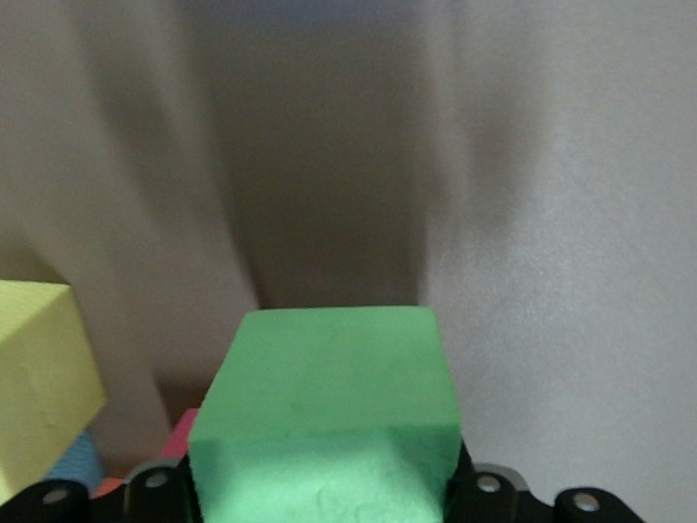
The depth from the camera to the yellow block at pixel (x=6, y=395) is 191 millimetres.
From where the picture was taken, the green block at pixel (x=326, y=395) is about 123 millimetres away.
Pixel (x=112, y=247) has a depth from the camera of 206 millimetres.
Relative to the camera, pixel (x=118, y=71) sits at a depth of 173 millimetres.
